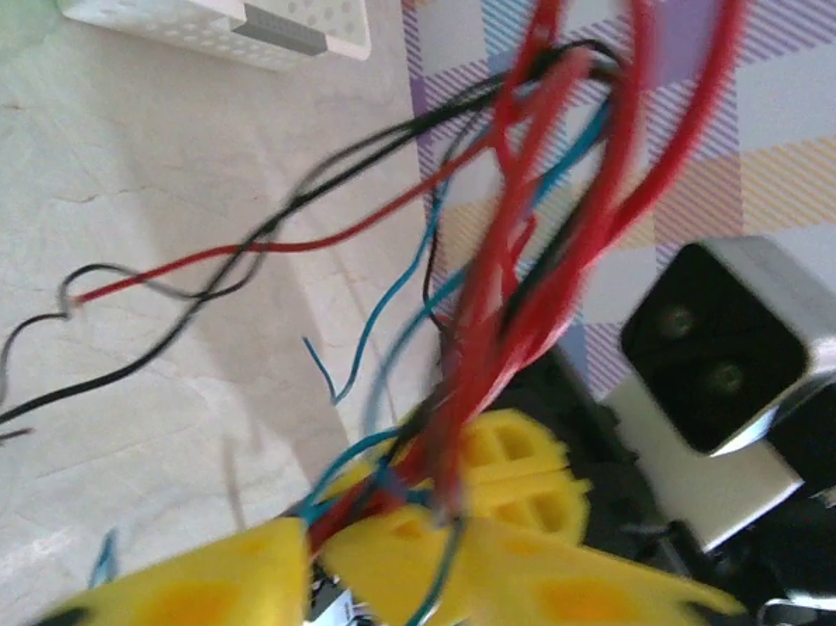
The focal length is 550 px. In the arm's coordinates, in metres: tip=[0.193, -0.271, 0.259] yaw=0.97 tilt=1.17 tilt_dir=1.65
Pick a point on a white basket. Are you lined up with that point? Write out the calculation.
White basket: at (266, 34)
Going straight down, the gripper lands: left of the image
Gap right in the image ≈ 0.134 m
Gap up in the image ≈ 0.248 m
Image right, in the arm's axes = (cos(yaw), sin(yaw)) = (cos(0.97), sin(0.97)) = (0.565, 0.825)
Image up, in the arm's axes = (-sin(yaw), cos(yaw)) = (-0.825, 0.565)
Move = gap right · image right + gap up · image up = 0.134 · (0.565, 0.825) + 0.248 · (-0.825, 0.565) = (-0.129, 0.251) m
Target = tip + move = (0.193, -0.271) + (-0.129, 0.251) = (0.064, -0.020) m
Length of the move = √((-0.129)² + 0.251²) = 0.282 m
Lined up (within 0.02 m)? 0.282 ≥ 0.02, so no
